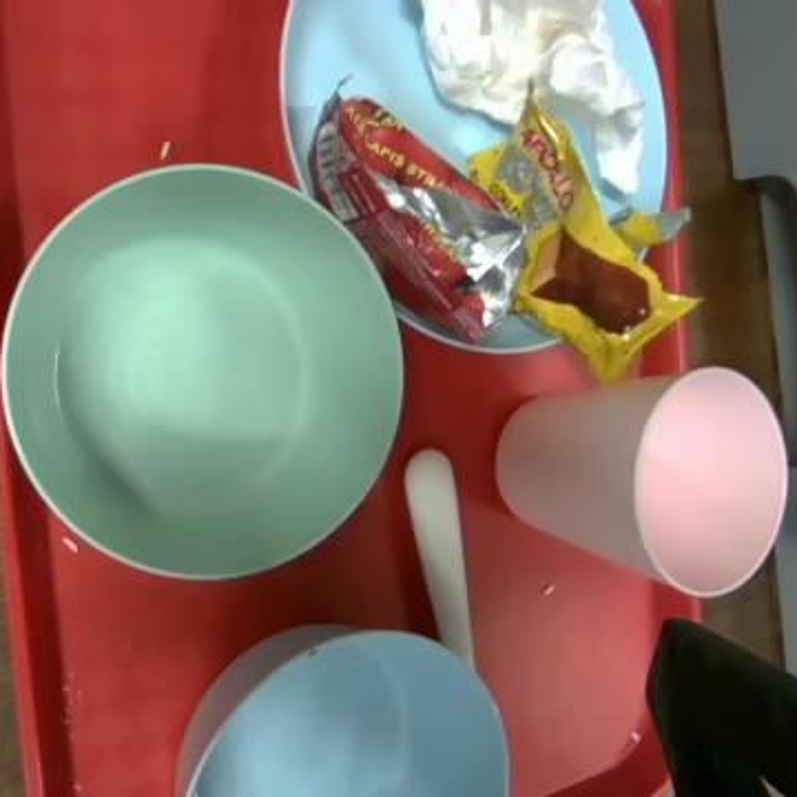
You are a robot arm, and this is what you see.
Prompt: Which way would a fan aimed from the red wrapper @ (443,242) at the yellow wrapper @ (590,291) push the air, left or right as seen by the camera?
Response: right

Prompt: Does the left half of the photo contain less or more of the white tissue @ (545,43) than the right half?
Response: less

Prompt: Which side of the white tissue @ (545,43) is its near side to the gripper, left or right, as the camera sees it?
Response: left

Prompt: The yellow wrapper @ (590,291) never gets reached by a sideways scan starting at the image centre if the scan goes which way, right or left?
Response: left

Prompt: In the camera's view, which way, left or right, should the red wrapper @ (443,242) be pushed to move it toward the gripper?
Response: left

